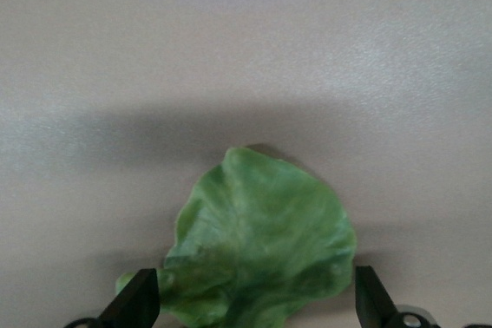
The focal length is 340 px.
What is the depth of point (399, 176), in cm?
16.0
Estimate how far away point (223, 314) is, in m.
0.15
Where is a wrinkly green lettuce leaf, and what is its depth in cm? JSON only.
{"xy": [263, 248], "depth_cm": 15.1}
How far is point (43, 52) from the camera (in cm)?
16.0
